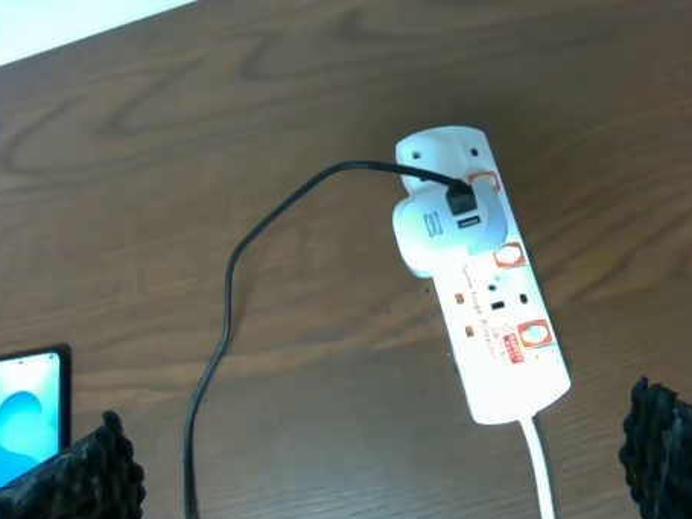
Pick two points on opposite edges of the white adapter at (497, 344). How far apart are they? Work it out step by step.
Actual size ≈ 24.9 cm
Endpoints: (421, 133), (548, 485)
Size in the image = sqrt((548 - 421)^2 + (485 - 133)^2) = 374 px
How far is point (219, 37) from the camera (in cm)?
43.8
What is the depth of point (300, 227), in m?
0.384
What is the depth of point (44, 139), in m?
0.444
